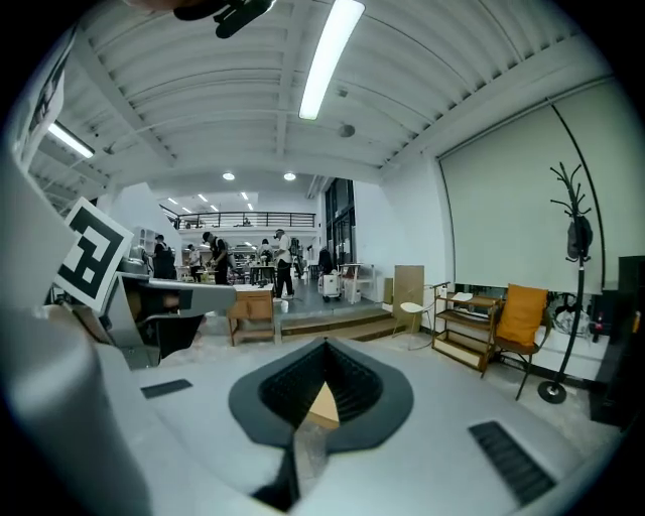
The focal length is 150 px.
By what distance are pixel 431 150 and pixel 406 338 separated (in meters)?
2.74

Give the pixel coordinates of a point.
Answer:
(325, 348)

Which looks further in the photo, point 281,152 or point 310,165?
point 310,165

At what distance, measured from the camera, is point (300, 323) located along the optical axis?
2162 millimetres

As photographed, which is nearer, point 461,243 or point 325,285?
point 461,243

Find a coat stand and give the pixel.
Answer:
(579, 281)

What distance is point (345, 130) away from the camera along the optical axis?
4.548 feet

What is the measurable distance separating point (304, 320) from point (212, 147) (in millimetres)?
3064

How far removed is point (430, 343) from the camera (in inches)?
63.27

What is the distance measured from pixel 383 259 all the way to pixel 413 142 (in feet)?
6.92

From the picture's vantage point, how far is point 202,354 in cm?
140.6

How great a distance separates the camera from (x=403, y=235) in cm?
236.9

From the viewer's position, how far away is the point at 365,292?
10.559 ft

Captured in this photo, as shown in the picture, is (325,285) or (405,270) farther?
(325,285)

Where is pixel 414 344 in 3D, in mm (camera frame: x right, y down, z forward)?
(1173, 1089, 1660)

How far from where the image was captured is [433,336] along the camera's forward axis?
1.49 metres

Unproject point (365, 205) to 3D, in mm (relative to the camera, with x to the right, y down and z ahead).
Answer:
(986, -1319, 3464)

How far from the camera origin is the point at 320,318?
2.30 metres

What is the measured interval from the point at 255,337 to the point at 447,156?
384.7 centimetres
